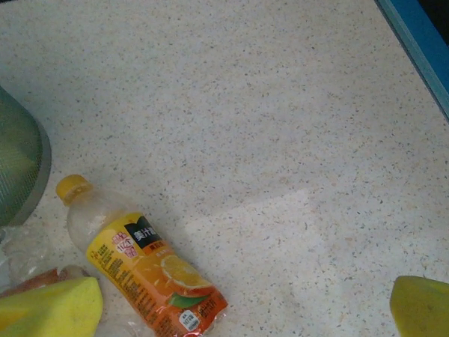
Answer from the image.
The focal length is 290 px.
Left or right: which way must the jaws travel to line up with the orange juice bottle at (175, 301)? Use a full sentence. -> With the gripper as reference, the orange juice bottle at (175, 301) sits to the left.
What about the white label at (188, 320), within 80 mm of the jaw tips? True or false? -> False
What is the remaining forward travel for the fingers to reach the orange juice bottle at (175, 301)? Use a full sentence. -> The remaining forward travel before the fingers are even with the orange juice bottle at (175, 301) is 9.7 cm.
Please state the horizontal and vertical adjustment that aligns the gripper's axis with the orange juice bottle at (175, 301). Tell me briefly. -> You'd move 5.3 cm to the left and 11.4 cm down.
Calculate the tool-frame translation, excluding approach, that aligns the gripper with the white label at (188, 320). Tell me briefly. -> It's 4.1 cm to the left and 12.1 cm down.
